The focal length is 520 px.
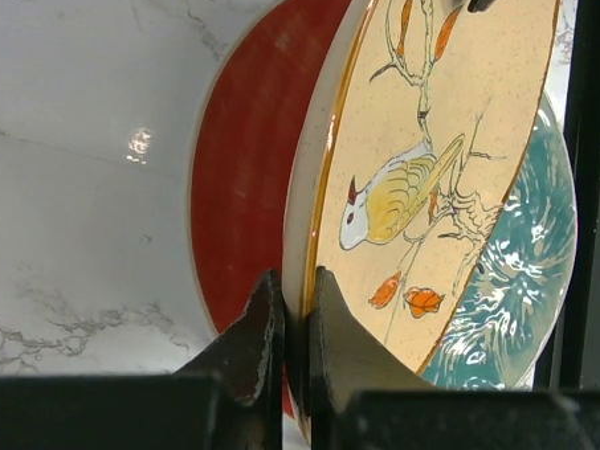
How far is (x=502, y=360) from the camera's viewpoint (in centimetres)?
26.3

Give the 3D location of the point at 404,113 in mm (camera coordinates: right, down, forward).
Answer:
(33, -36, 164)

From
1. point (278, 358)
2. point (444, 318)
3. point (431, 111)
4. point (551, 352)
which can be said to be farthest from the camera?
point (551, 352)

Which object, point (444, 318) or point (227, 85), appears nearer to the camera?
point (227, 85)

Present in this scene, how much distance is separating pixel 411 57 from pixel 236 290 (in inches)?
4.18

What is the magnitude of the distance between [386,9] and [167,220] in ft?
0.40

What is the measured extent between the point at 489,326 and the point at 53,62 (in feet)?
0.77

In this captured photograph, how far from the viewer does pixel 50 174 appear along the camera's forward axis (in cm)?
19.5

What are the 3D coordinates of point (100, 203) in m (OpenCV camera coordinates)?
(-0.078, -0.009, 0.202)

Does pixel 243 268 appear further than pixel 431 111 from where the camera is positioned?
Yes

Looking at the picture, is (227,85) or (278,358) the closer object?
(278,358)

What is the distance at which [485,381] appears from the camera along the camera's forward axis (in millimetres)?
257

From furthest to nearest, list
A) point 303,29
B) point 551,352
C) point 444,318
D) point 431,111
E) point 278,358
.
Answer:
point 551,352 > point 444,318 > point 303,29 > point 431,111 > point 278,358

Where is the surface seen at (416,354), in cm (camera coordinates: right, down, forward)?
(5.1, 5.6, 22.6)

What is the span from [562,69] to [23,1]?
0.30 m

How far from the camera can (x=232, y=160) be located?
204 millimetres

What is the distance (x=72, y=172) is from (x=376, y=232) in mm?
117

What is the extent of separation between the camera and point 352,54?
11.9cm

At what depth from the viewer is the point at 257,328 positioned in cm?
10.0

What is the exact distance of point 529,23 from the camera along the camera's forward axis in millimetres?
200

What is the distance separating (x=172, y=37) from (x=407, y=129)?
111 mm

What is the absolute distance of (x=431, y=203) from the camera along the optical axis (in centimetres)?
20.1

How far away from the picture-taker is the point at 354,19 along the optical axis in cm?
12.2
